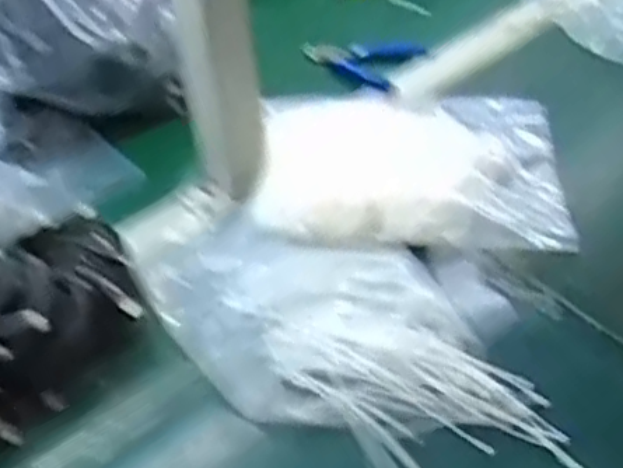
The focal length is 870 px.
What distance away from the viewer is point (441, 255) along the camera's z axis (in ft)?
2.129

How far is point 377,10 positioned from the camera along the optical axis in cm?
98.1

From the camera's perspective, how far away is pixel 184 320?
626 millimetres

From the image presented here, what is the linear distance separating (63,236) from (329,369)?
0.742ft

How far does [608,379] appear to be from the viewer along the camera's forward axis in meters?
0.559

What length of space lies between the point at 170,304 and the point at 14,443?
0.141 meters

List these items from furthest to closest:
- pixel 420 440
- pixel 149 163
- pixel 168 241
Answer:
pixel 149 163 > pixel 168 241 > pixel 420 440

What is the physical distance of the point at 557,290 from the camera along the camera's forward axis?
62.3cm

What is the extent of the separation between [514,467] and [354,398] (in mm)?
109

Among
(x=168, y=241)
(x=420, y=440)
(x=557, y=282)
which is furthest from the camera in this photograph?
(x=168, y=241)

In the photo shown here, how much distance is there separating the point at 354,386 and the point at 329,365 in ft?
0.075

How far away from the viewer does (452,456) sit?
0.537m

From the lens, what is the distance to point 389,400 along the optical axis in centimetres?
56.3

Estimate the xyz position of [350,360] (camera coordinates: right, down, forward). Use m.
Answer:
(0.026, 0.085, 0.583)

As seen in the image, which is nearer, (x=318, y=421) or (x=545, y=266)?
(x=318, y=421)

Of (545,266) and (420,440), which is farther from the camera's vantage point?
(545,266)

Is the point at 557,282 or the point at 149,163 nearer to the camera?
the point at 557,282

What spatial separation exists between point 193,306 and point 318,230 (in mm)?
111

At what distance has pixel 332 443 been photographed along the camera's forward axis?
54.3 centimetres

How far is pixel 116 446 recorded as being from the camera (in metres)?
0.573

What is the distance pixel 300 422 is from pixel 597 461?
0.185 meters

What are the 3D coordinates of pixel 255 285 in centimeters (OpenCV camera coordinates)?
(-4.1, 3.8, 63.9)

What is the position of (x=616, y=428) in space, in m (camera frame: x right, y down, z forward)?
(0.190, 0.121, 0.537)
